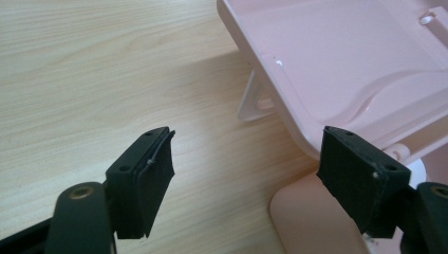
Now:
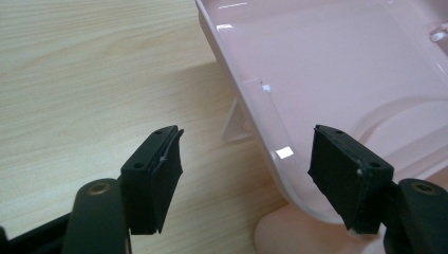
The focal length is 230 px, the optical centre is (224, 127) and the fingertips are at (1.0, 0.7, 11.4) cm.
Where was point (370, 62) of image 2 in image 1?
[368, 44]
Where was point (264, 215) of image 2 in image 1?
[279, 189]
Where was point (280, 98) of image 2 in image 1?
[291, 72]
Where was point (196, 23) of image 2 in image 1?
[207, 21]
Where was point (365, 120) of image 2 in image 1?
[365, 89]
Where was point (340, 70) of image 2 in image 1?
[342, 51]
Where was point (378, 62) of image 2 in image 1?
[376, 44]
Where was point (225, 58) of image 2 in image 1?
[246, 37]
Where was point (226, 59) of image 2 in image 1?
[247, 38]
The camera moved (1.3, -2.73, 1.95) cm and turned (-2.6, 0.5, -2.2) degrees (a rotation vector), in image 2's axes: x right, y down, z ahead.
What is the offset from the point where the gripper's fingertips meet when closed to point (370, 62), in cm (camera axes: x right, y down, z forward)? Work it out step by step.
Same point in image 1: (368, 44)
Lens distortion: small
Corrected for the turn = (368, 44) rotated by (2.6, -0.5, 2.2) degrees = (371, 38)
Disparity in y = 38 - 62 = -24 px
Pixels from centre = 38 - 127 = -89 px
Depth = (focal length * move down - pixels from centre * move ahead) / disparity = (230 * (-2.73) - (-89) * 1.95) / (-24) = (-627.9 - (-173.55)) / (-24) = -454.35 / (-24) = 18.9 cm
Right of the camera = (x - centre x) * depth / focal length = (370 - 224) * 18.9 / 230 = 12.0 cm
Down from the camera = (y - centre y) * depth / focal length = (62 - 127) * 18.9 / 230 = -5.3 cm
From the fingertips = (right, down, depth) - fingertips = (12.0, -5.3, 18.9) - (1.0, 0.7, 11.4) = (11.0, -6.0, 7.5) cm
Would the fingertips close on that exact spot? no
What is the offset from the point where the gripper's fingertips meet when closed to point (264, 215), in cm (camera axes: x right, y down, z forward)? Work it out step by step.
Same point in image 1: (279, 189)
Lens distortion: small
Corrected for the turn = (279, 189) rotated by (2.6, -0.5, 2.2) degrees = (274, 180)
Disparity in y = 180 - 215 = -35 px
Pixels from centre = 180 - 127 = 53 px
Depth = (focal length * move down - pixels from centre * move ahead) / disparity = (230 * (-2.73) - 53 * 1.95) / (-35) = (-627.9 - 103.35) / (-35) = -731.25 / (-35) = 20.9 cm
Right of the camera = (x - centre x) * depth / focal length = (264 - 224) * 20.9 / 230 = 3.6 cm
Down from the camera = (y - centre y) * depth / focal length = (215 - 127) * 20.9 / 230 = 8.0 cm
From the fingertips = (right, down, depth) - fingertips = (3.6, 8.0, 20.9) - (1.0, 0.7, 11.4) = (2.6, 7.3, 9.5) cm
Would the fingertips close on that exact spot? no
